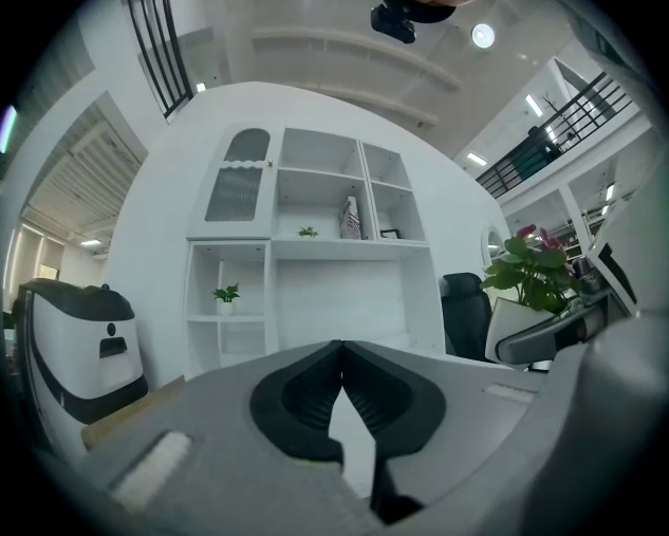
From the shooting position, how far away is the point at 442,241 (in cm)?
98.9

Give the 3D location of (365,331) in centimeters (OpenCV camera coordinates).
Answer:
(15.9, 33.2, 79.4)

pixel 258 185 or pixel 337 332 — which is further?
pixel 337 332

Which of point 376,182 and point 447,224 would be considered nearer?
point 376,182

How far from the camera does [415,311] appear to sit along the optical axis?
0.775m

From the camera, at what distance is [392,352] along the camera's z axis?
87 mm

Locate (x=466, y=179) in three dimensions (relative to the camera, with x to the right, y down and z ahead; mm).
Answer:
(1522, -1026, 1377)

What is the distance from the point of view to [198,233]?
433mm

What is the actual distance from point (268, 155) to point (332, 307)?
75.4 cm

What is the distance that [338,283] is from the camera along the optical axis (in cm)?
81.9

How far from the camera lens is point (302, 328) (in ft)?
2.424

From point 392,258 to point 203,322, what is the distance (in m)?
0.929

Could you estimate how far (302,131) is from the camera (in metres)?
0.671

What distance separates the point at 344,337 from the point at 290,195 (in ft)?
2.524

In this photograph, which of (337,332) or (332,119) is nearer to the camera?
(337,332)

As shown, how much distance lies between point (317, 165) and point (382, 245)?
2.164ft

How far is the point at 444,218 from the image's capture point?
41.76 inches
